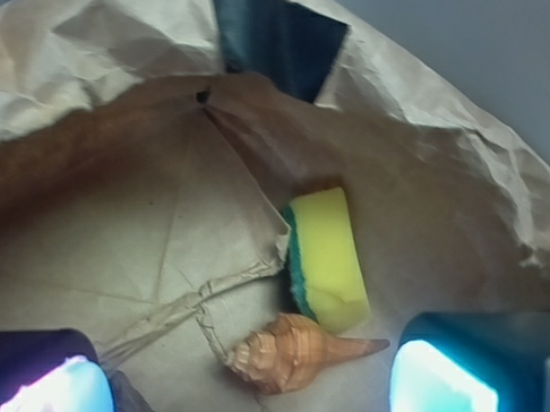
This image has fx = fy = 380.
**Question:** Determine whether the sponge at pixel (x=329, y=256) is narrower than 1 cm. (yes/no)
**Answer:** No.

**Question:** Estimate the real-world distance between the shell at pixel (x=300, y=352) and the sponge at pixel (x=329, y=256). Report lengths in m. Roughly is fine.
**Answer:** 0.04 m.

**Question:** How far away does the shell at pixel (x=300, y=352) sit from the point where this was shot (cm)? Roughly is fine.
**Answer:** 14 cm.

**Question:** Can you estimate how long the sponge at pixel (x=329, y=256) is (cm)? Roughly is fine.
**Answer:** 6 cm.

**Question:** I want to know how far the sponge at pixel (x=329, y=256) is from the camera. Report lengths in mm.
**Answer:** 157 mm.

